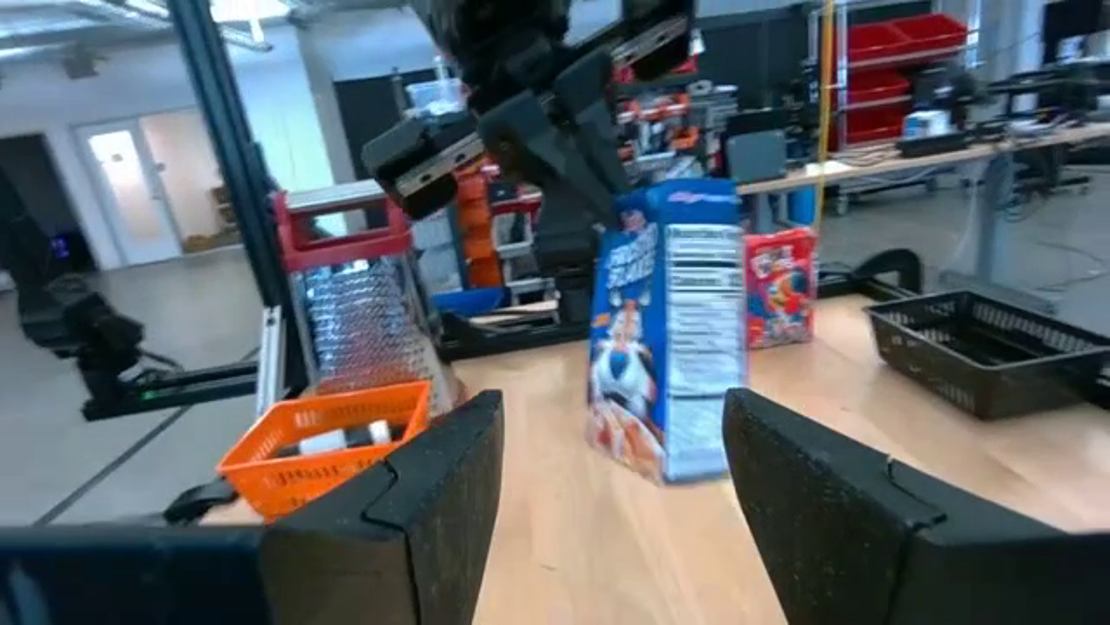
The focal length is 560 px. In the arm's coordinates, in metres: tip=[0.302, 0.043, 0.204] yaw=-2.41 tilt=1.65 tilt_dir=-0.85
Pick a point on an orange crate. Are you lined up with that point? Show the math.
Orange crate: pixel (280, 483)
Spot straight below the gripper: below the picture
Error right in the picture ~ -0.259 m
Error up in the picture ~ 0.278 m
Picture right, in the arm's axes = (cos(yaw), sin(yaw)) = (cos(-2.41), sin(-2.41)) = (-0.744, -0.668)
Picture up, in the arm's axes = (-sin(yaw), cos(yaw)) = (0.668, -0.744)
Move = error right * picture right + error up * picture up = -0.259 * (-0.744, -0.668) + 0.278 * (0.668, -0.744) = (0.378, -0.034) m
Goal = tip + move = (0.302, 0.043) + (0.378, -0.034) = (0.680, 0.009) m
Length of the move = sqrt(0.378**2 + (-0.034)**2) = 0.380 m
Lined up (within 0.02 m)? 0.380 >= 0.02, so no
